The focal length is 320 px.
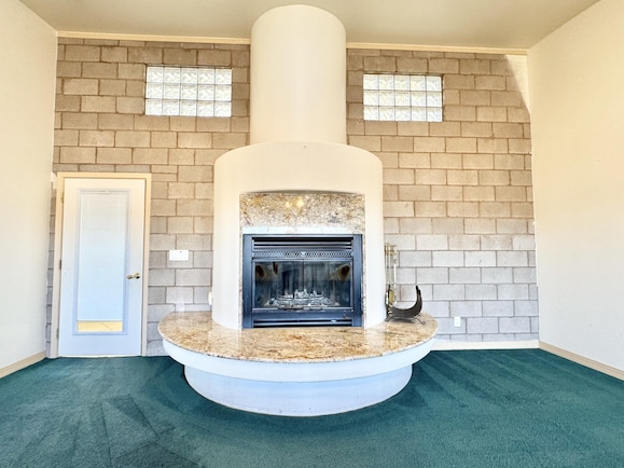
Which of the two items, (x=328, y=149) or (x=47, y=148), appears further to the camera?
(x=47, y=148)

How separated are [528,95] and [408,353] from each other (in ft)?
11.9

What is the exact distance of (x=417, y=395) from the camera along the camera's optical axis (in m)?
2.53

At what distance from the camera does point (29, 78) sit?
3.17m

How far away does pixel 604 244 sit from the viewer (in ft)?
10.4

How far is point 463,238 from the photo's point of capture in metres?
3.89

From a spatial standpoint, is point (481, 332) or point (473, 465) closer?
point (473, 465)

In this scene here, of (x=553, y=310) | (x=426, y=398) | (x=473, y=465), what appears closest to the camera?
(x=473, y=465)

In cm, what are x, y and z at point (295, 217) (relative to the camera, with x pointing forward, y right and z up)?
(291, -15, 15)

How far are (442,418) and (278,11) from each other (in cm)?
356

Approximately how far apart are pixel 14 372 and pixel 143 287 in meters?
1.31

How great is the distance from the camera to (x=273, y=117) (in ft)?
9.54

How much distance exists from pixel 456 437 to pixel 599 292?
7.72ft

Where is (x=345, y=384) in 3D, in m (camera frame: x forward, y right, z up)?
(2.26, 0.23, -1.06)

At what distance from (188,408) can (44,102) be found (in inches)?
137

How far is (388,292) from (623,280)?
207 cm

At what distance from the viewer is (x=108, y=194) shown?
3474 millimetres

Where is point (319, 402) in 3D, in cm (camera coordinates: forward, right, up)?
(222, 5, -118)

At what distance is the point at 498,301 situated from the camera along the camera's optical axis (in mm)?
3864

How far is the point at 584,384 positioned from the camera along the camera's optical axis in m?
2.81

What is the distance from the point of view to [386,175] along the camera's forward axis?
384 cm

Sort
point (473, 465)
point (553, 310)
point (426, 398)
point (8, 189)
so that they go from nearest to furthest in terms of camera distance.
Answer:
point (473, 465)
point (426, 398)
point (8, 189)
point (553, 310)

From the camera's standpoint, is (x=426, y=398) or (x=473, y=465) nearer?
(x=473, y=465)
